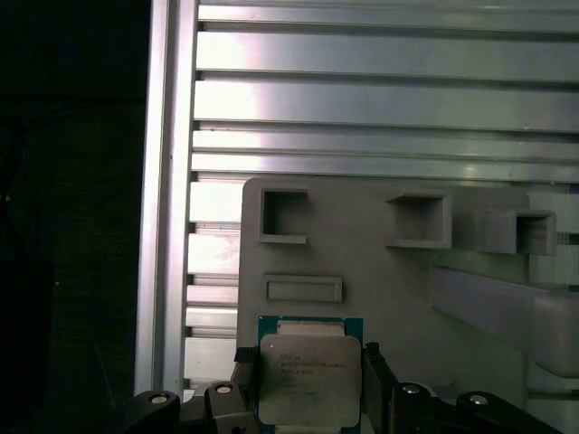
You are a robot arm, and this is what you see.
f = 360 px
[INFO] extra depth of the grey tray located at (380, 262) over the spot at pixel (250, 355) (centimetres): 12.5
[INFO] the spot at pixel (414, 77) depth (centimetres): 28.1
[INFO] 3D dist the grey tray located at (380, 262) to the spot at pixel (414, 77) (centimetres): 14.8
[INFO] the spot at pixel (437, 353) depth estimate (centimetres): 26.7
[INFO] the spot at pixel (251, 59) camera depth (centimetres): 28.2
